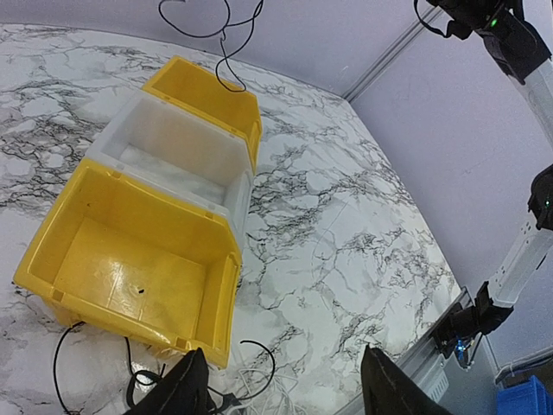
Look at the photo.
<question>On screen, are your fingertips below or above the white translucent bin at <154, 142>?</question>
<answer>Below.</answer>
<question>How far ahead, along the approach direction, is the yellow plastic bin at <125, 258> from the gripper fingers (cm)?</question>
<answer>15.0 cm.</answer>
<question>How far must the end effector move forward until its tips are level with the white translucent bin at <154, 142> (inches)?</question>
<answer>10.6 in.</answer>
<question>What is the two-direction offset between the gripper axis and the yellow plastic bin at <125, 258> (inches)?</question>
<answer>6.0 in to the left; 2.3 in down.</answer>
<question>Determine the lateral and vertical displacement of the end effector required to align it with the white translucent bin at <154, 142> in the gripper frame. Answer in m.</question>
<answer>0.158 m to the left; 0.030 m up.</answer>
